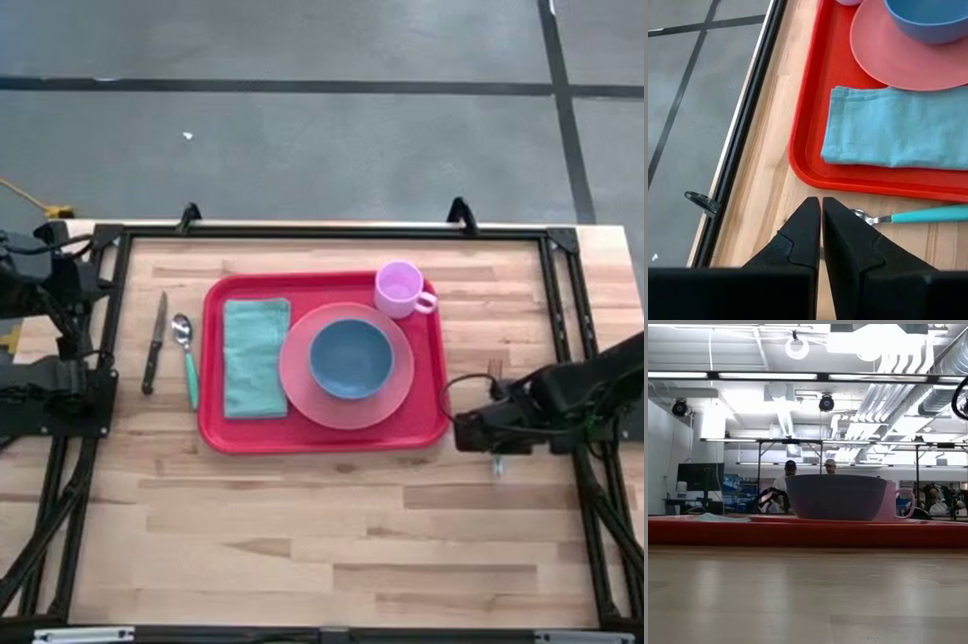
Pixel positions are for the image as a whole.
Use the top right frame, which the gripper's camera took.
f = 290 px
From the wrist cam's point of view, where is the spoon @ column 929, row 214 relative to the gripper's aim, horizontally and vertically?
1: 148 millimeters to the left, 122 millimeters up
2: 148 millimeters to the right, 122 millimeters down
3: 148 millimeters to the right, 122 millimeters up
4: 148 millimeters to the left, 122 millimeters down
2
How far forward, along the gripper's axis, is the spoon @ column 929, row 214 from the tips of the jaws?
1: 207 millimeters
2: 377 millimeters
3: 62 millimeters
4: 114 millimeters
1
